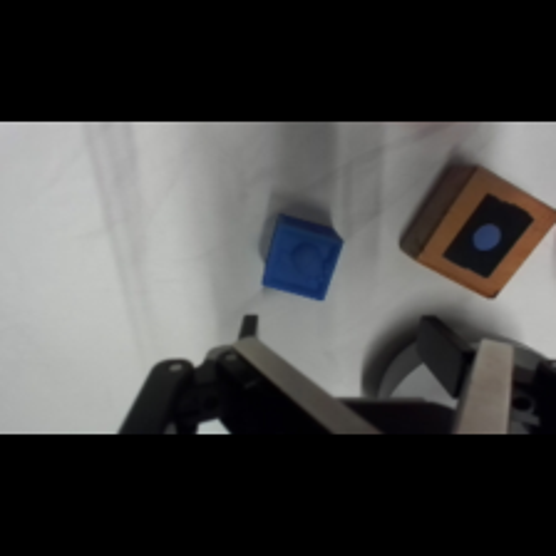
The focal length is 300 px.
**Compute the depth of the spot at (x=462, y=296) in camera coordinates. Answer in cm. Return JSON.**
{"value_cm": 31.0}

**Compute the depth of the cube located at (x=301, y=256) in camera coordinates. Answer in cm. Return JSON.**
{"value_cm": 24.6}

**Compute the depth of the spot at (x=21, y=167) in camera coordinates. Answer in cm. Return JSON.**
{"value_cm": 27.2}

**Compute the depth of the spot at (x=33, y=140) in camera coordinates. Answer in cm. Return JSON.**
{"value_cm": 26.5}

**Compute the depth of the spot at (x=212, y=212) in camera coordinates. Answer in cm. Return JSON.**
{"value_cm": 28.4}

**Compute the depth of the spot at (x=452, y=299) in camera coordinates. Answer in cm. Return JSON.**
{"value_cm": 31.1}

